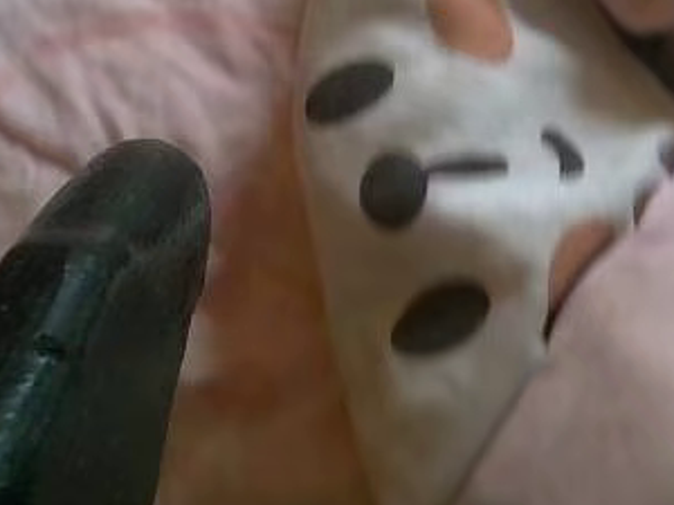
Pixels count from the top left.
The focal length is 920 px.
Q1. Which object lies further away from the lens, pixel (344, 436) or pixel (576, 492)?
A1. pixel (344, 436)

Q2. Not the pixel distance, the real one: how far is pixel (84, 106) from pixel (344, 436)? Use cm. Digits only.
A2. 13.3

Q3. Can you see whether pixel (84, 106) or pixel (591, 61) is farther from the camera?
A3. pixel (84, 106)

